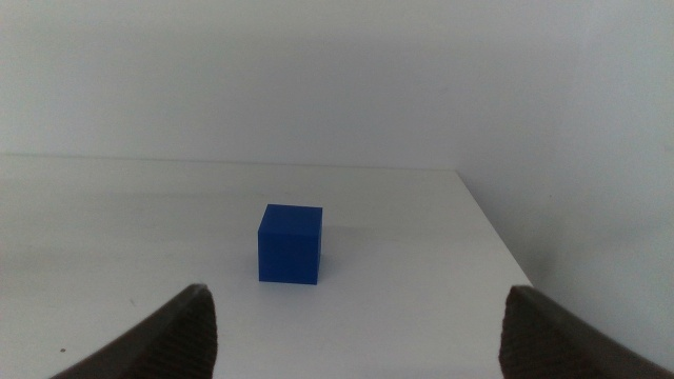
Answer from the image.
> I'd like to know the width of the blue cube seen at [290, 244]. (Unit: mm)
52
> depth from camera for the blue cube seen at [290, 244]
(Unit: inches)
15.6
